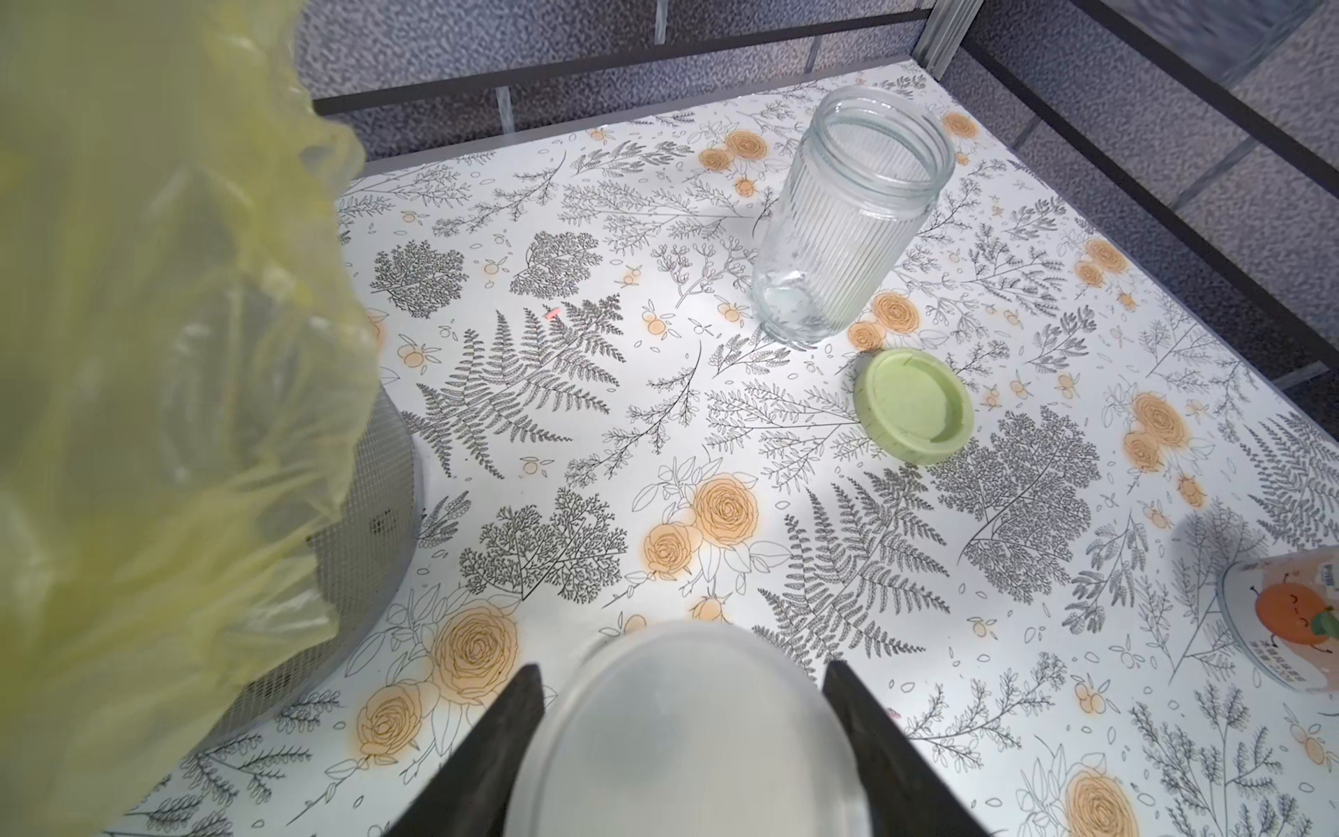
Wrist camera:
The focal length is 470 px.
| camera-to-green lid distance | 13 inches |
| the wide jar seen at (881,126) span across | 3 inches |
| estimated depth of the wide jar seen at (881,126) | 10 inches |
